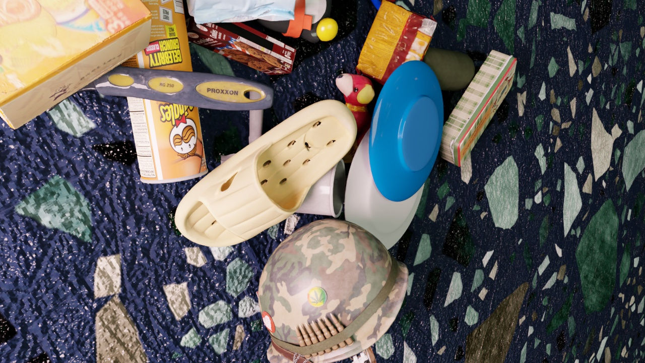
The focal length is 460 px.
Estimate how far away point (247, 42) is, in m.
0.561
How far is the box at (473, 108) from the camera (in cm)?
87.5
